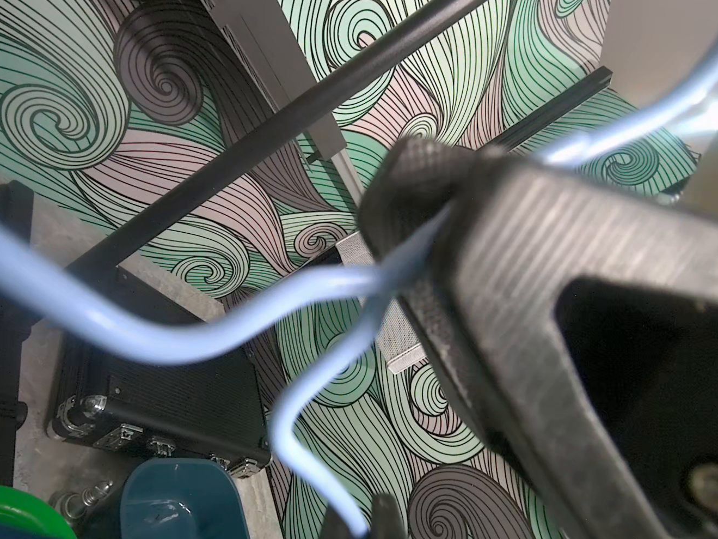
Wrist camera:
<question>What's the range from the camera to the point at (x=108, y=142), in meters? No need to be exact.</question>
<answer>0.52 meters from the camera.</answer>
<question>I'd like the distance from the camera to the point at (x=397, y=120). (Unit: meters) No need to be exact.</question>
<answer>It's roughly 0.68 meters from the lens.</answer>
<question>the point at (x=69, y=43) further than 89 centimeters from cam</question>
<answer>No.</answer>
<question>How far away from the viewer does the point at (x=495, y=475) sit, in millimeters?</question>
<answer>Around 567 millimeters.</answer>
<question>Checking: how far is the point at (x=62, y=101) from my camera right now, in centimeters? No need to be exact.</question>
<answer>It's about 47 centimeters away.</answer>
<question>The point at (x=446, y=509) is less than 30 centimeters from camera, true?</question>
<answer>No.</answer>
